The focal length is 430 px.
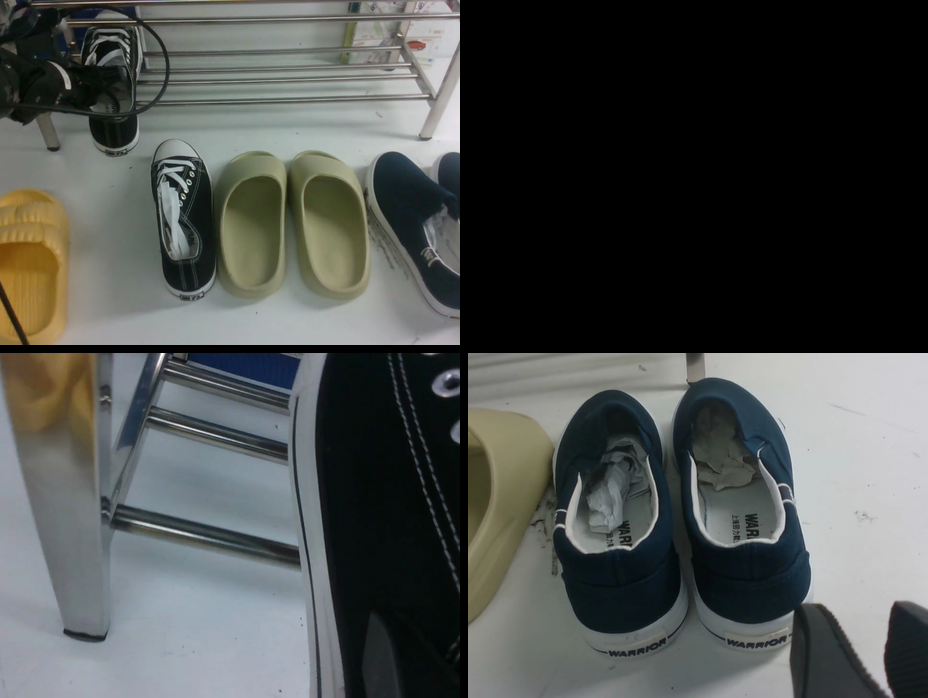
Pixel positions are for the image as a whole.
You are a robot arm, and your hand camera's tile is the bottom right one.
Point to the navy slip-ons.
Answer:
[665,522]

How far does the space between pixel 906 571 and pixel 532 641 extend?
26.4 cm

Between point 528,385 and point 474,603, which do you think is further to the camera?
point 528,385

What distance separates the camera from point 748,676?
0.272 meters

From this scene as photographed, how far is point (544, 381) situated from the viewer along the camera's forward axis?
0.489 m

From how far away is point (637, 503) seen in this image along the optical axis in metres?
0.349

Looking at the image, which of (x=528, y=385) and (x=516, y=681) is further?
(x=528, y=385)

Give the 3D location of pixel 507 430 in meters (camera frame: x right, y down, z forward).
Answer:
(-0.151, -0.075, 0.342)

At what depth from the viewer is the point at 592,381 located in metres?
0.480

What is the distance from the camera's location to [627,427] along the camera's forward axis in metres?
0.348

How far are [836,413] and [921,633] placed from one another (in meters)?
0.349

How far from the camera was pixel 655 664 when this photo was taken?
28.3 cm

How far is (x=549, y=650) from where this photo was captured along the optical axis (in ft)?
0.975

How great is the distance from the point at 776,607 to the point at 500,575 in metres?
0.213

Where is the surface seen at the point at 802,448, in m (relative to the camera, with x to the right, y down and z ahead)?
(0.092, -0.068, 0.390)

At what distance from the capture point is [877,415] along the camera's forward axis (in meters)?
0.407

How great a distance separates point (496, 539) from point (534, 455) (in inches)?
3.27

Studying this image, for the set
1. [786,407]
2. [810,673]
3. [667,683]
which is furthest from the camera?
[786,407]
